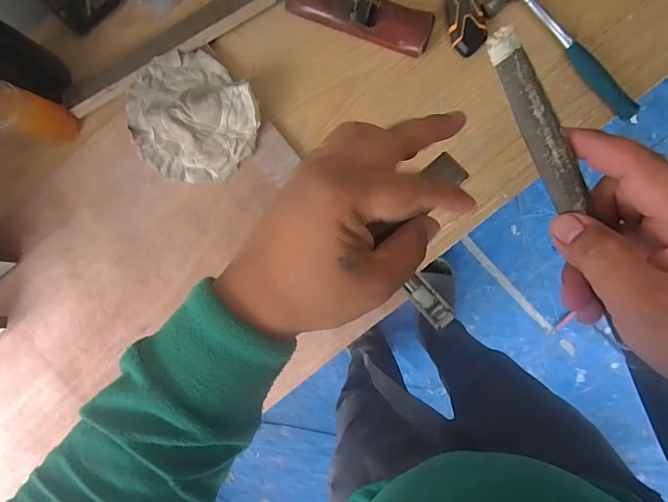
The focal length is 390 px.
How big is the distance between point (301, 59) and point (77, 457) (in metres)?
0.518

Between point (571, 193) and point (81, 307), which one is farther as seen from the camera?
point (81, 307)

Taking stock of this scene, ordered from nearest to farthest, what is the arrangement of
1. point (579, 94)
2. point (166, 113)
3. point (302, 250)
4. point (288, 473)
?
point (302, 250)
point (166, 113)
point (579, 94)
point (288, 473)

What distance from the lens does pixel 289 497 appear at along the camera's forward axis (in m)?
1.244

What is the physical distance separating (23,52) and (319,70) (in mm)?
363

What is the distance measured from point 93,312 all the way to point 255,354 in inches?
18.36

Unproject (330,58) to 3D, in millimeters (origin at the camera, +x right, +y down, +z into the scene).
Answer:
(-5, -267, 542)

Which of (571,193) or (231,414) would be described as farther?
(571,193)

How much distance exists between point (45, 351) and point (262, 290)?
535 mm

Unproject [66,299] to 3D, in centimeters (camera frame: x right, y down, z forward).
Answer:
(-38.5, 7.0, 54.1)

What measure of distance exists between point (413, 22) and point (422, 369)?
3.266ft

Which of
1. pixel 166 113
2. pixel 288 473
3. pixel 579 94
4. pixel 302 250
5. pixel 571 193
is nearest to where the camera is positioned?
pixel 302 250

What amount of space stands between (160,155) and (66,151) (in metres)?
0.131

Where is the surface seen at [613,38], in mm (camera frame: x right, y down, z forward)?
(387, -295, 562)

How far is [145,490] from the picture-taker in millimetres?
183

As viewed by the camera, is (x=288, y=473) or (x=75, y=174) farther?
(x=288, y=473)

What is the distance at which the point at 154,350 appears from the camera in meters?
0.198

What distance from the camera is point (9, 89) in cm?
40.9

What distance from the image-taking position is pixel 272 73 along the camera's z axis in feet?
1.780

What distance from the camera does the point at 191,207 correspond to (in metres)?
0.539

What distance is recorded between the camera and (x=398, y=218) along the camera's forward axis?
0.195 meters

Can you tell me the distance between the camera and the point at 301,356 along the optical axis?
1.862 ft

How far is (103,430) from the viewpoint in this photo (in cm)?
18.5
